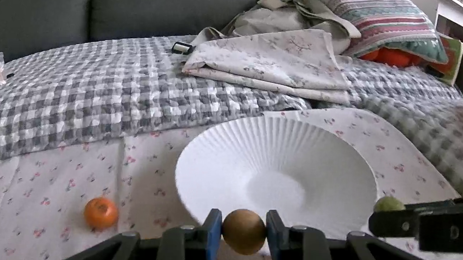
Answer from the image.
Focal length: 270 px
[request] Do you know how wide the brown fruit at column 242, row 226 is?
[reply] 24 mm wide.
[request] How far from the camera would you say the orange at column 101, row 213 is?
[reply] Maybe 236 mm.
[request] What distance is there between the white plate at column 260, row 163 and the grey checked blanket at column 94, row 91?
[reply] The distance is about 295 mm.
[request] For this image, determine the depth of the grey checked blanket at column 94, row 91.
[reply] About 380 mm.
